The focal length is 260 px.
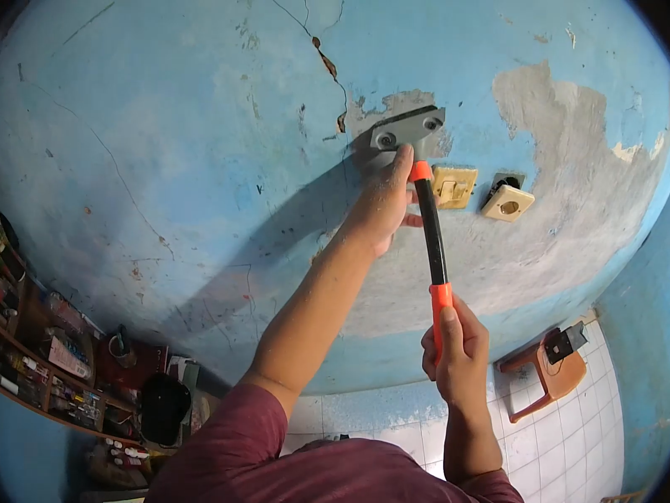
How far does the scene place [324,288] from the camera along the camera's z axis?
0.956 feet

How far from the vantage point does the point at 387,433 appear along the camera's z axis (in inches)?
47.77

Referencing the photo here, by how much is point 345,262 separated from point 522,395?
2018 mm

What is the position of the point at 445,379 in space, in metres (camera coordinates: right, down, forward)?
(0.118, 0.133, 0.229)

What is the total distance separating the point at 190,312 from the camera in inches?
22.68

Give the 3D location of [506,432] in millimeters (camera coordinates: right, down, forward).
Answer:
(1186, 1206, 1124)

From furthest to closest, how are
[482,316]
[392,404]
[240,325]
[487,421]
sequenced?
[392,404] > [482,316] > [240,325] > [487,421]

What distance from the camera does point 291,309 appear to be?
31.0 cm

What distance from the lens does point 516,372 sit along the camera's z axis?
139.1cm

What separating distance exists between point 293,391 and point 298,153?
321 millimetres

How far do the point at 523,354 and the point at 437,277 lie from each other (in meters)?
1.862

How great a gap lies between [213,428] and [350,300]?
0.730 ft

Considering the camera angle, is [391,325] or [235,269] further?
[391,325]

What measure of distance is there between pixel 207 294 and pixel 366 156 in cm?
44.2

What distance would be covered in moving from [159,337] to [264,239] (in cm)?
61.9

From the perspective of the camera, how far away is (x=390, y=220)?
26.1 cm

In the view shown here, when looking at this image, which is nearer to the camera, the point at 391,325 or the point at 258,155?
the point at 258,155

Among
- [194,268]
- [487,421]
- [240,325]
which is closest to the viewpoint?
[487,421]

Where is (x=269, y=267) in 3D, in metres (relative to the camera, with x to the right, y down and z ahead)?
(-0.122, 0.029, 0.470)

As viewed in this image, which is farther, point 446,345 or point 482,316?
point 482,316

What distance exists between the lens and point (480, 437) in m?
0.226

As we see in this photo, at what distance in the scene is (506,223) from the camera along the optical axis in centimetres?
44.0

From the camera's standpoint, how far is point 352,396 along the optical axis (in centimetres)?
138.7
